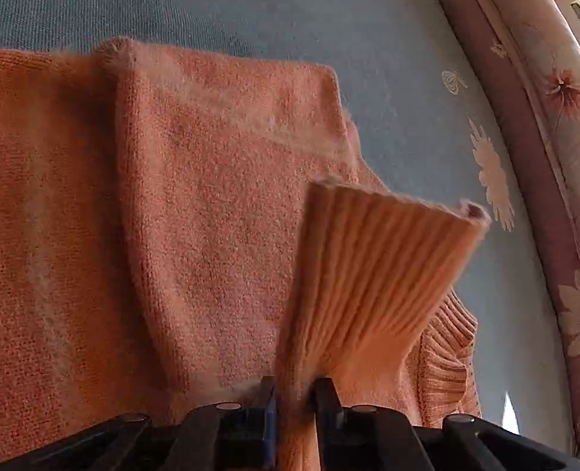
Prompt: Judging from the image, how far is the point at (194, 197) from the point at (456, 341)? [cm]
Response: 20.0 centimeters.

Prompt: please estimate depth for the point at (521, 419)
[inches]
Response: 14.8 inches.

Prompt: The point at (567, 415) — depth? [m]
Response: 0.574 meters.

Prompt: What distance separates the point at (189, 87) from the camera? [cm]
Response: 16.7 centimeters.

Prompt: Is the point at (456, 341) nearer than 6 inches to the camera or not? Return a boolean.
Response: False

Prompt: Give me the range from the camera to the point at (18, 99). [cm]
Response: 12.6 centimeters.

